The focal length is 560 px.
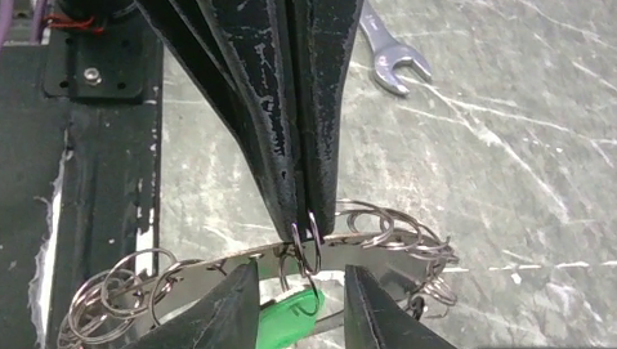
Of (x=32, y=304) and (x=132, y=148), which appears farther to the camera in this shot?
(x=132, y=148)

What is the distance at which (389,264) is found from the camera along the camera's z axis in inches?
6.42

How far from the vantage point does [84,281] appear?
35.6cm

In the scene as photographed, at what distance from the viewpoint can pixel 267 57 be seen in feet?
0.355

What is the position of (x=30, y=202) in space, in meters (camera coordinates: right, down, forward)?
(-0.185, 0.019, 0.374)

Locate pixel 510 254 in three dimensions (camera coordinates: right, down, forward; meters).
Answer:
(0.151, 0.060, 0.411)

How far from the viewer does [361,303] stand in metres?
0.110

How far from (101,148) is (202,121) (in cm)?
7.6

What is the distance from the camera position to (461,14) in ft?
1.711

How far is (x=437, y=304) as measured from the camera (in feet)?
1.261

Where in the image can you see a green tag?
(289, 326)

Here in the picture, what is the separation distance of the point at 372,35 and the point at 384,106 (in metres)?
0.070

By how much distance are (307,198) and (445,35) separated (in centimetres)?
41.5

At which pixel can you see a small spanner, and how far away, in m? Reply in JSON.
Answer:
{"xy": [393, 62], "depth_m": 0.476}

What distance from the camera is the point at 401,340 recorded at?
8.8 centimetres

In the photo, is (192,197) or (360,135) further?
(360,135)

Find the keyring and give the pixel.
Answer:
(210,272)

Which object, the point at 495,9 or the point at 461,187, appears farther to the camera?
the point at 495,9

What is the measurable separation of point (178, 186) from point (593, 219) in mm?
323

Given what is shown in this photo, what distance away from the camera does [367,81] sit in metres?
0.468
